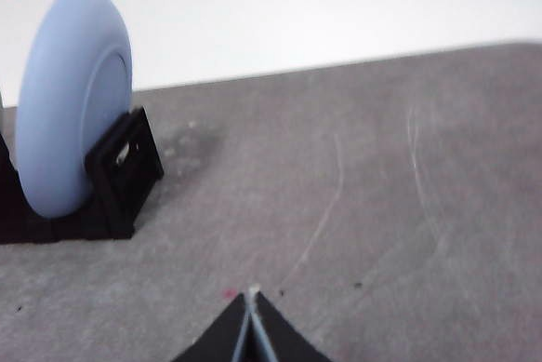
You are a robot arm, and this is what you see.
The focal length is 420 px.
For the tool to point directly at the plate seen at [75, 87], does it move up or down in the camera picture? Use a full sentence.

In my own camera frame, to point at the plate seen at [75, 87] I have to go up.

What's the left-right separation from the fingertips to the plate seen at [75, 87], in centimetres? Use a full sentence.

The off-center distance of the plate seen at [75, 87] from the gripper centerline is 12.5cm to the left.

How far in front of the tool tip does the plate seen at [75, 87] sit along the gripper's axis, ignoring sideways offset, in centimetres? Use a full sentence.

Looking down the gripper's axis, the fingertips are behind the plate seen at [75, 87] by 20.0cm.

